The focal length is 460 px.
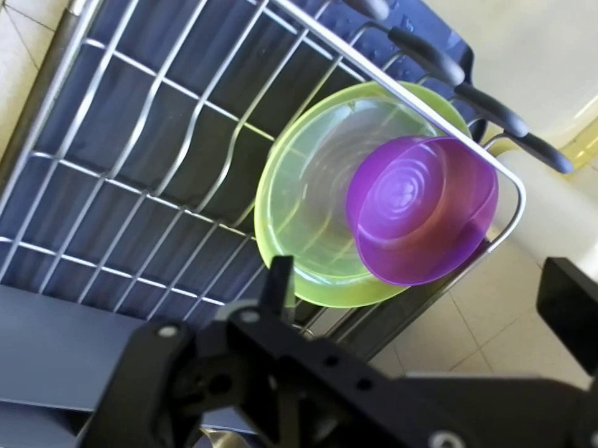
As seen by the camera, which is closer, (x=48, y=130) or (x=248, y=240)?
(x=48, y=130)

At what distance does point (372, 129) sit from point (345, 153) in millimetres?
27

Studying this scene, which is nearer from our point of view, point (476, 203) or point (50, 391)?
point (50, 391)

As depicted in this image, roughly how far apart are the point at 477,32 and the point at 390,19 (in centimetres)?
11.2

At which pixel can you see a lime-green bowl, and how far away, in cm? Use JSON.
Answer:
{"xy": [313, 186], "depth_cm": 35.4}

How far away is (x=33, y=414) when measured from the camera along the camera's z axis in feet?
1.143

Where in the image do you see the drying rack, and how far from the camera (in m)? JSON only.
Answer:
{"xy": [144, 193], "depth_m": 0.349}

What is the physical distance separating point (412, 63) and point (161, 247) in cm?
24.7

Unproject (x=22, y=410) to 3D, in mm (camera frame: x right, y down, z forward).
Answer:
(-199, 135, 344)

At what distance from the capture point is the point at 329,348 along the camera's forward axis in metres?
0.094

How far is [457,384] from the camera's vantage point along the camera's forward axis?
91mm

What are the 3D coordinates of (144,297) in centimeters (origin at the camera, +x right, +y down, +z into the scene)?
(-13.7, 6.5, 41.6)

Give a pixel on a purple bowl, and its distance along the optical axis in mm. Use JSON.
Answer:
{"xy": [408, 192], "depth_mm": 371}

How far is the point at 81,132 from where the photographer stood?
314mm

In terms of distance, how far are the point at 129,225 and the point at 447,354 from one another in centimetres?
38.2

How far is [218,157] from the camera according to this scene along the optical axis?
342mm

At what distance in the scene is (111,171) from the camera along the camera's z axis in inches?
12.95

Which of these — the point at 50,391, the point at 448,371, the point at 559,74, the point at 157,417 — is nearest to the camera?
the point at 157,417

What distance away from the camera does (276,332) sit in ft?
0.355

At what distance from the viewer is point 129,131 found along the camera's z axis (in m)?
0.318
